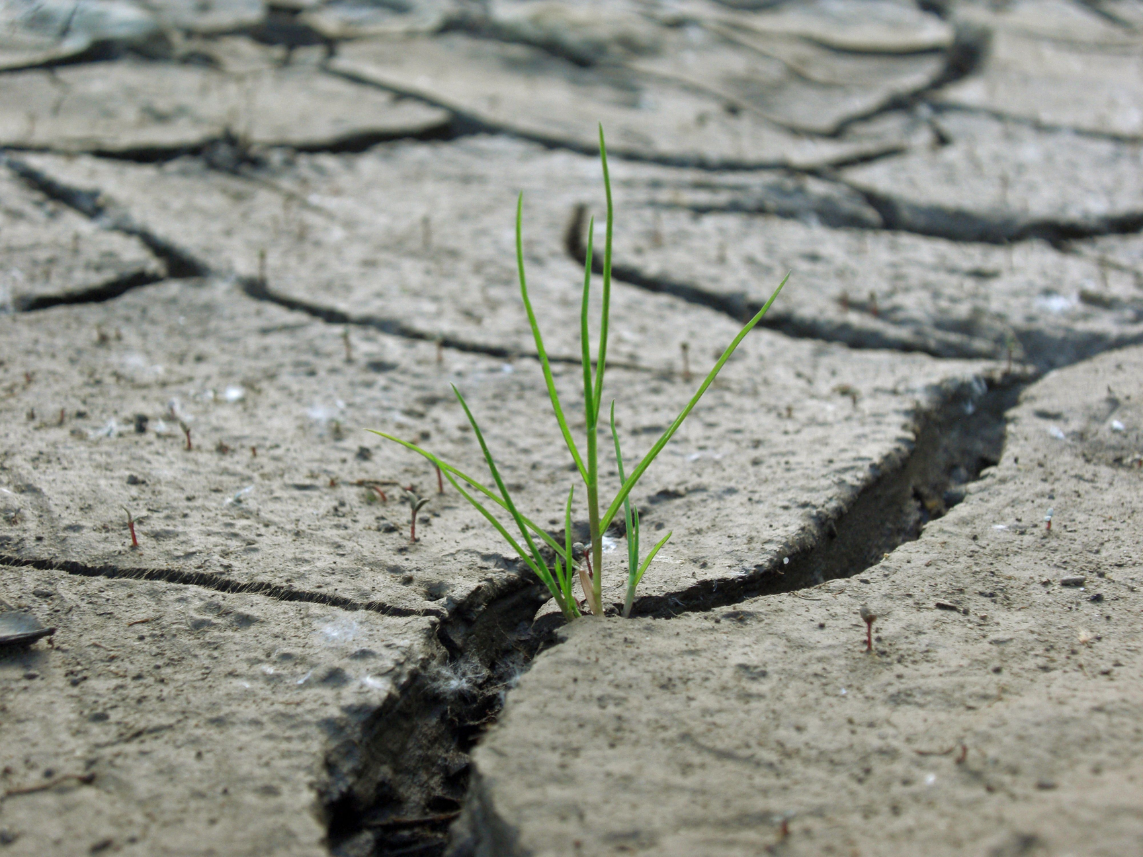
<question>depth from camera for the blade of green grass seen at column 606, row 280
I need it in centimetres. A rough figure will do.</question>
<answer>22 cm.</answer>
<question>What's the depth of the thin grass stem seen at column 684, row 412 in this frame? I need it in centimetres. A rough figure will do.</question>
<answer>23 cm.</answer>
